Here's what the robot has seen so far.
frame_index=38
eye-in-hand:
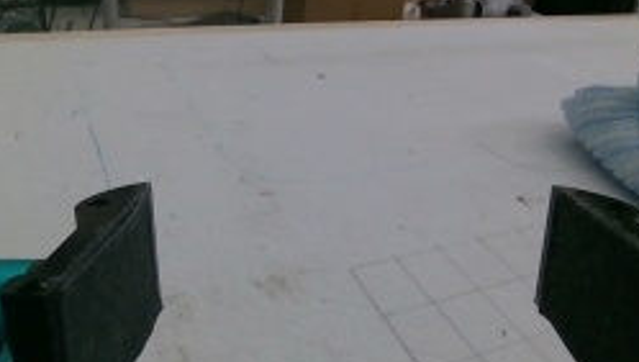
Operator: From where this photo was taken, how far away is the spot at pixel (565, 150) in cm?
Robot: 29.9
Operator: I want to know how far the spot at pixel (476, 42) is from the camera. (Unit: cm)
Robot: 45.5
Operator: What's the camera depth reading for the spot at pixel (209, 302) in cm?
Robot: 17.5
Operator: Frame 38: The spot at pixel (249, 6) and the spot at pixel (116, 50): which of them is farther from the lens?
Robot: spot at pixel (249, 6)
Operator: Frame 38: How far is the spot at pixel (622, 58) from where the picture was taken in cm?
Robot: 46.1
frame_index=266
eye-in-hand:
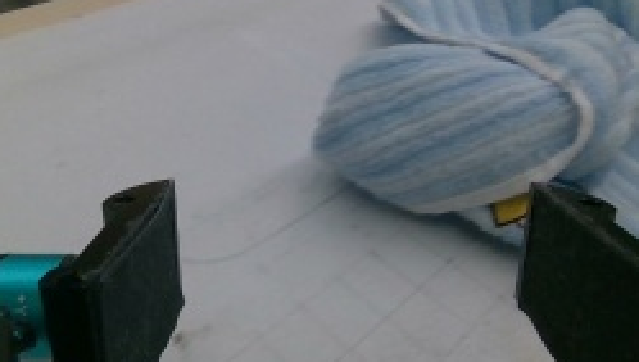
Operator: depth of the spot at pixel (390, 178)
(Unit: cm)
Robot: 22.5
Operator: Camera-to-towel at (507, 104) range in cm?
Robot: 21.2
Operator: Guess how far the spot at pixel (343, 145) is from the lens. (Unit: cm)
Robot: 22.7
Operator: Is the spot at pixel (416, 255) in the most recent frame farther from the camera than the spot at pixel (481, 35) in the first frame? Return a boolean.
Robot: False
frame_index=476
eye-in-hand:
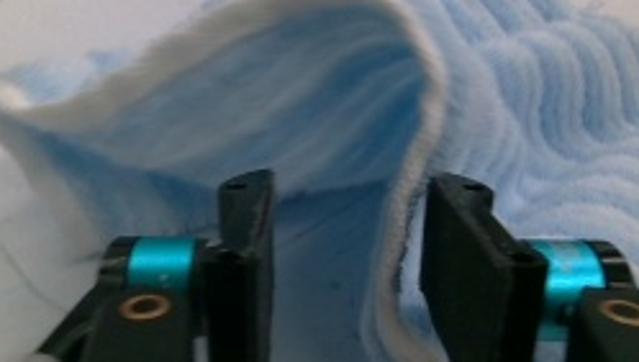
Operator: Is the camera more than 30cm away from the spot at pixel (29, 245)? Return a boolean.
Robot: False
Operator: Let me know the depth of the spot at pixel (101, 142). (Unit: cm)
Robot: 11.5
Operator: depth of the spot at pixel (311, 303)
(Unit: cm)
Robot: 15.2
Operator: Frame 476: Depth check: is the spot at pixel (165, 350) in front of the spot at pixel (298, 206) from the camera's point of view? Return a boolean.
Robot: True
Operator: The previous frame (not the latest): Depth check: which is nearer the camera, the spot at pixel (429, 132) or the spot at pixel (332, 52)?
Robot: spot at pixel (429, 132)
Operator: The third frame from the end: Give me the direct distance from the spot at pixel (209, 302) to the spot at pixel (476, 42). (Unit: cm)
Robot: 35.5
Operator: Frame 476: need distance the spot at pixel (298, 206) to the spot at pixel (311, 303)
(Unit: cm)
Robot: 3.4
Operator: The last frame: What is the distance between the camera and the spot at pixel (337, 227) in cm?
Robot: 17.2
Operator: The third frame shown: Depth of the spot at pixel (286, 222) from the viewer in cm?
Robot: 16.8
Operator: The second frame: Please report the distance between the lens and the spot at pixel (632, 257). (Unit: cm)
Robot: 7.6
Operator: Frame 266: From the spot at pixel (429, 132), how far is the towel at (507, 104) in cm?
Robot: 3.0
